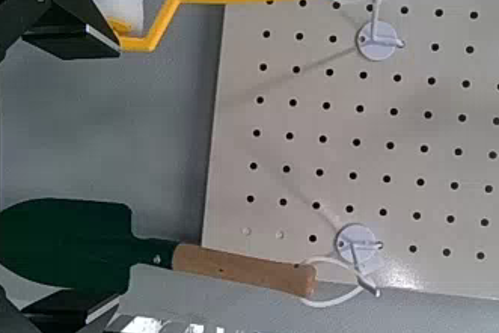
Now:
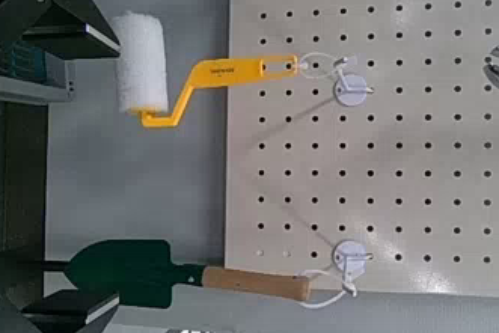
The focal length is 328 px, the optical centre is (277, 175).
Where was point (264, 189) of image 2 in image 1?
[258, 153]
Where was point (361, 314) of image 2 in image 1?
[358, 311]
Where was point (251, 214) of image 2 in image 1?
[239, 183]
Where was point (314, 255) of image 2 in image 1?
[312, 239]
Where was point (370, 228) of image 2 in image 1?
[382, 211]
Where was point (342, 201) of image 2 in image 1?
[353, 176]
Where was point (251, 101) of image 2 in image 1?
[251, 42]
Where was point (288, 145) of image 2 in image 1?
[293, 102]
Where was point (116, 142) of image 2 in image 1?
[75, 81]
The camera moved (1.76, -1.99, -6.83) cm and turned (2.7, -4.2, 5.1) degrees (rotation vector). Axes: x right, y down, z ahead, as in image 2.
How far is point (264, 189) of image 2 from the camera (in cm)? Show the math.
Match in image 1: (258, 153)
Lens distortion: small
Without the rotation = (258, 153) rotated by (-2.7, 4.2, -5.1) degrees = (281, 169)
Disparity in y = 169 − 189 = -20 px
Pixels from centre = 169 − 175 = -6 px
Depth = (focal length × move down − pixels from centre × move ahead) / disparity = (328 × (-1.99) − (-6) × (-6.83)) / (-20) = (-652.72 − 40.98) / (-20) = -693.7 / (-20) = 34.7 cm
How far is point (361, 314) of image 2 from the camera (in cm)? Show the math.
Match in image 1: (358, 311)
Lens distortion: small
Without the rotation = (358, 311) rotated by (-2.7, 4.2, -5.1) degrees = (399, 324)
Disparity in x = 399 − 361 = 38 px
Pixels from centre = 399 − 277 = 122 px
Depth = (focal length × move right − pixels from centre × move ahead) / disparity = (328 × 1.76 − 122 × (-6.83)) / 38 = (577.28 − (-833.26)) / 38 = 1410.54 / 38 = 37.1 cm
